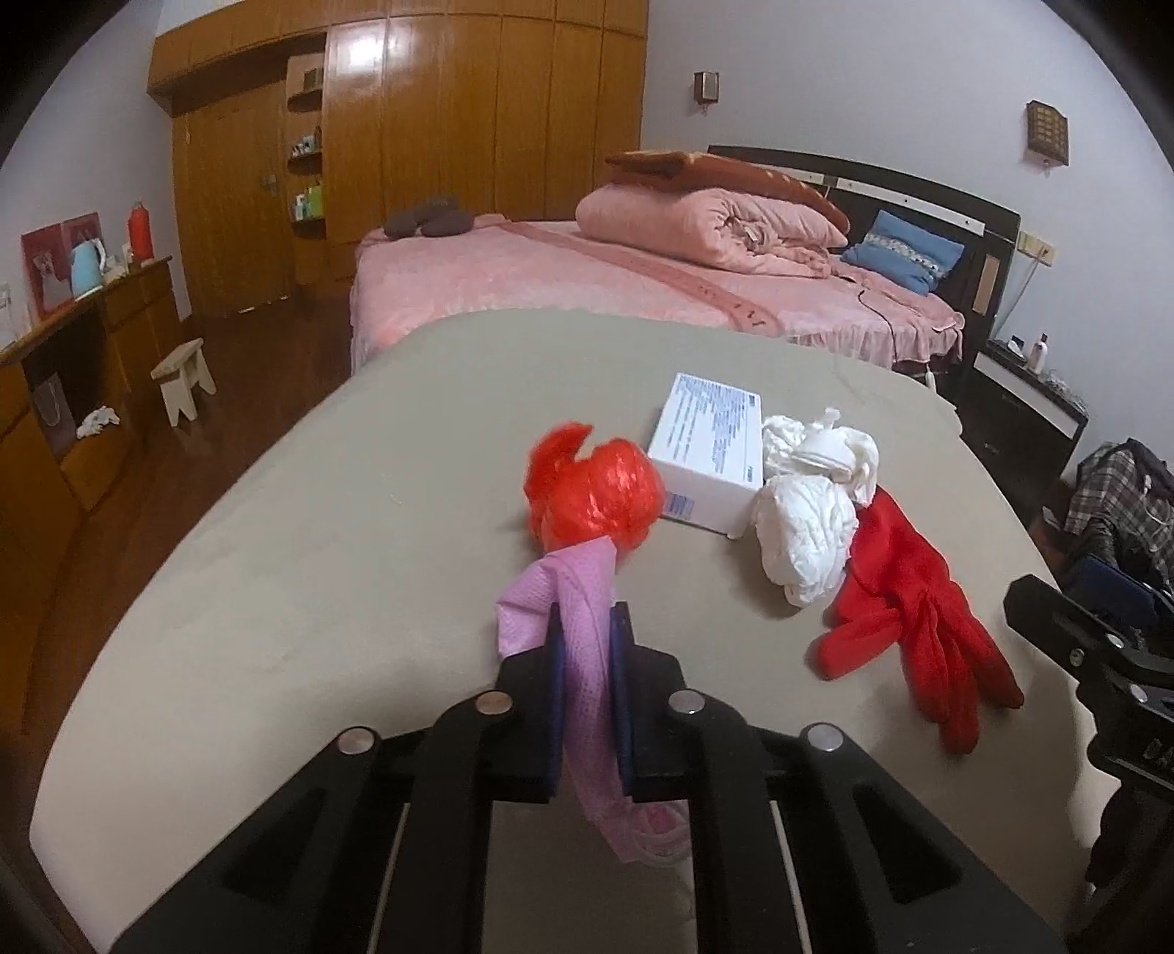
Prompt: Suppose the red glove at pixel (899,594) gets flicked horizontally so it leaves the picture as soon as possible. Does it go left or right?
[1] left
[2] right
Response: [2]

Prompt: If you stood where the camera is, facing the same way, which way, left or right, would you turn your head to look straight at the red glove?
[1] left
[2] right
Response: [2]

